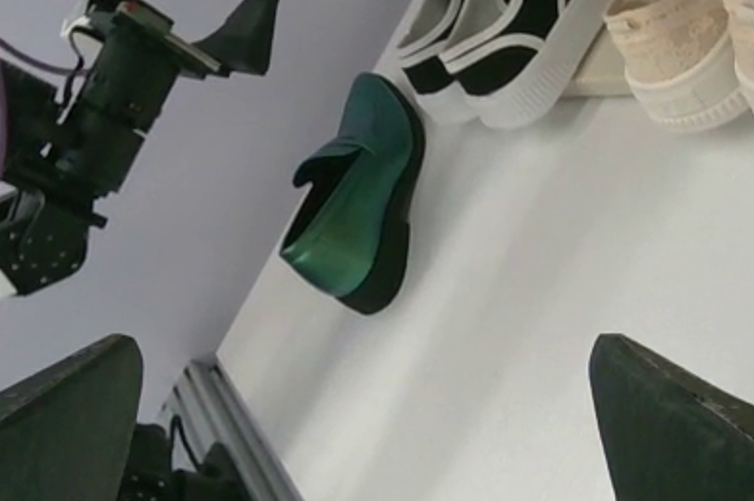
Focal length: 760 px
Query: Work out how far left or right the beige sneaker @ (664,14) is from the claw. Measure in millimetres. Roughly is fine. Answer in a sentence.
Result: The off-center distance of the beige sneaker @ (664,14) from the gripper centerline is 157 mm right.
Query: What forward advance puts the fingertips level with the beige sneaker @ (664,14) (millimetres)? Roughly is fine. Answer in a sentence.
Result: Projected onto the approach axis, the distance from the fingertips to the beige sneaker @ (664,14) comes to 278 mm.
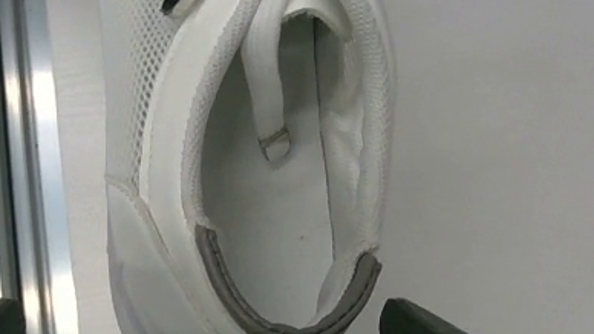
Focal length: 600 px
Query: Work out how far left or right the white sneaker @ (265,42) is from the claw. Measure in millimetres. Roughly is fine. Answer in a sentence.
Result: The off-center distance of the white sneaker @ (265,42) from the gripper centerline is 15 mm right.
Query: What forward advance puts the fingertips level with the white sneaker @ (265,42) (millimetres)? Roughly is fine. Answer in a sentence.
Result: Projected onto the approach axis, the distance from the fingertips to the white sneaker @ (265,42) comes to 42 mm.
